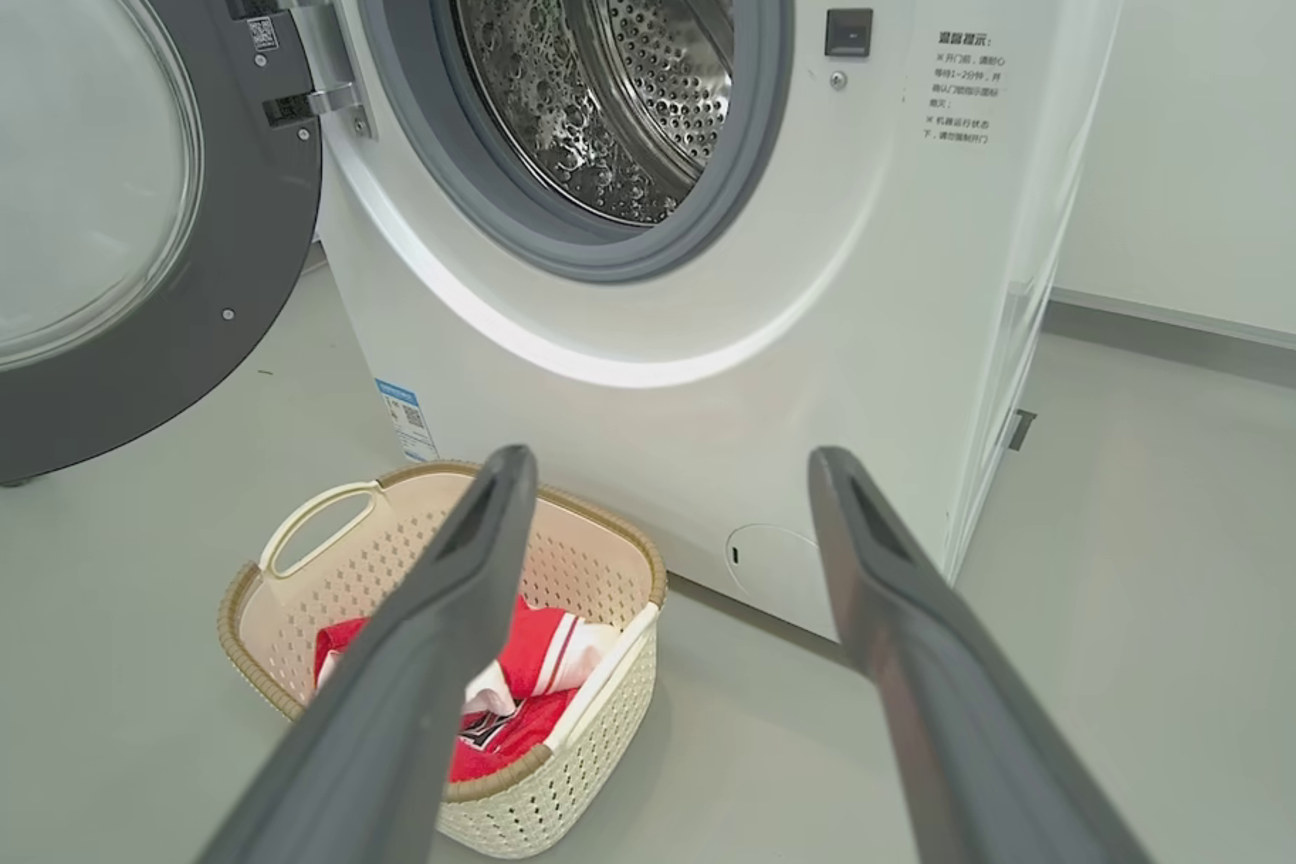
depth check: the basket vs the printed notice at (964, 68), which is farther
=> Looking at the basket and the printed notice at (964, 68), the one further back is the basket.
Quick check: width of the printed notice at (964, 68)?
=> The real width of the printed notice at (964, 68) is roughly 31 millimetres.
